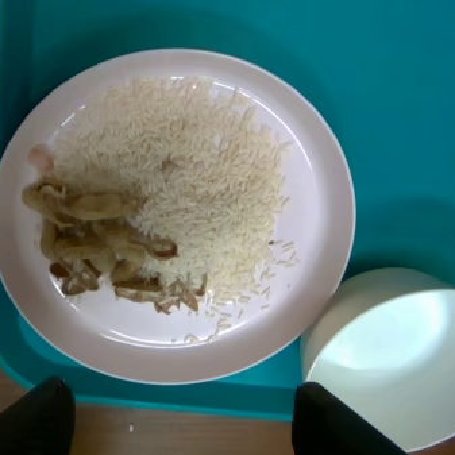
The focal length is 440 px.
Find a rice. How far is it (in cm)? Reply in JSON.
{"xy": [164, 142], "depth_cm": 21.2}
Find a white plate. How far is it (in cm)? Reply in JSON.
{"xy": [127, 342], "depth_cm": 26.5}
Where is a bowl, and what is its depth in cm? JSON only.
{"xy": [409, 343], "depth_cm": 28.6}
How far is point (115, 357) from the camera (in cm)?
26.0
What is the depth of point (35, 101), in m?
0.209
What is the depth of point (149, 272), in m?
0.234
